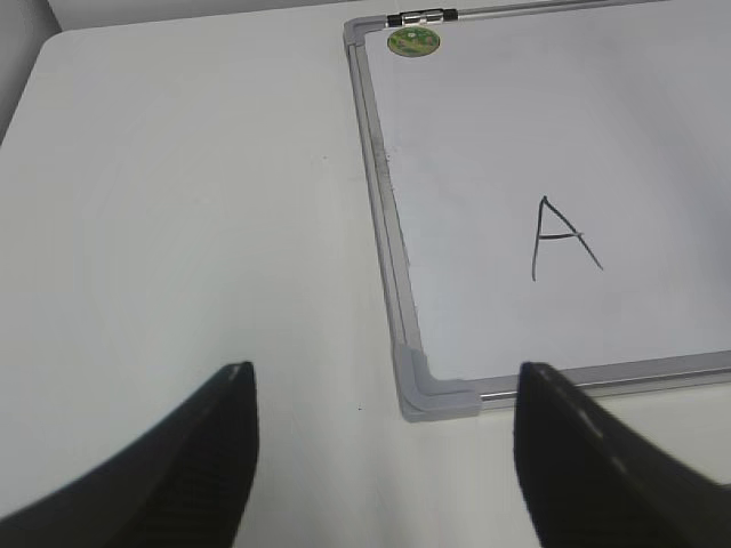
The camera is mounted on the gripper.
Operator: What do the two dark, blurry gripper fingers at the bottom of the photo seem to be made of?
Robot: They look like they're made of black plastic or rubber, though they're too blurry to be certain.
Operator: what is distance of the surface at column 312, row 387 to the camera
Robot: 36cm
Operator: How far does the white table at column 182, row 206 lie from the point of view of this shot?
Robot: 47cm
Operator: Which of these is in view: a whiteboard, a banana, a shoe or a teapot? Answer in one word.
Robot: Whiteboard
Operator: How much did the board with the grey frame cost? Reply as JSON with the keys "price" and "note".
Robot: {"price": null, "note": "The photo doesn't show what the board cost."}
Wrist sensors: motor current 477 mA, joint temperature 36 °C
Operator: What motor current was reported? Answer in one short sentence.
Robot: The reported motor current was 477 mA.
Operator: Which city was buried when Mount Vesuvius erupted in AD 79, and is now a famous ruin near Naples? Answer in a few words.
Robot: Pompeii, in Roman Italy
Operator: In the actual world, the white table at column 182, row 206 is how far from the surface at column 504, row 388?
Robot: 29cm
